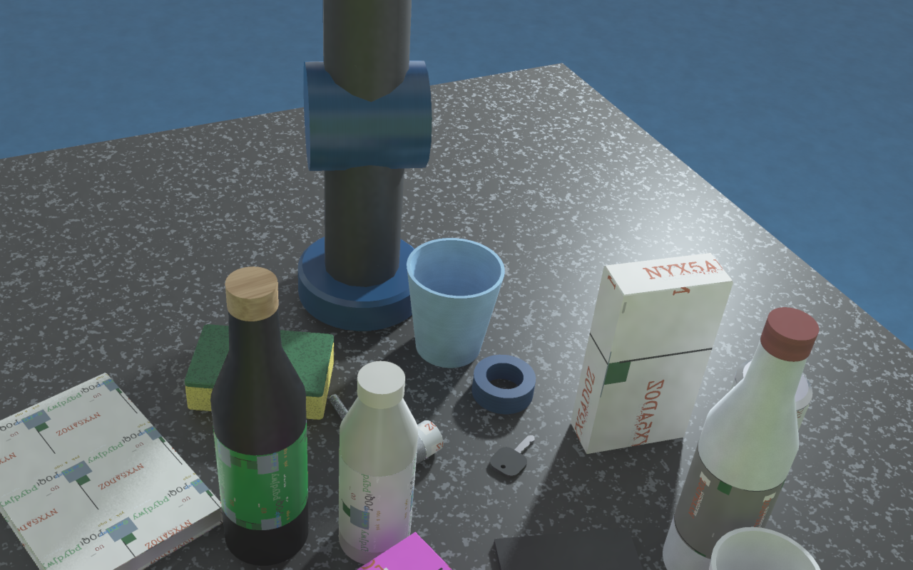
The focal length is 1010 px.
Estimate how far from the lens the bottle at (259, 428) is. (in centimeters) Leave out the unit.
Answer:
62.2
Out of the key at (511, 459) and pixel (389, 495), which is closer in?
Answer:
pixel (389, 495)
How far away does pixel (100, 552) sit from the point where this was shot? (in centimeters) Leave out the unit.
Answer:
68.5
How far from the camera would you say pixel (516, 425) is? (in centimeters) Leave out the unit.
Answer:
83.3
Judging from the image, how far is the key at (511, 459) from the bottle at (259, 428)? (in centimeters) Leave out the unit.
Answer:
24.6
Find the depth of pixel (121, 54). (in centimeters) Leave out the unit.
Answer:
308.0
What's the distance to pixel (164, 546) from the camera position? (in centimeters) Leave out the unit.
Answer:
70.3
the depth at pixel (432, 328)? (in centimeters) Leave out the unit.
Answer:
84.8
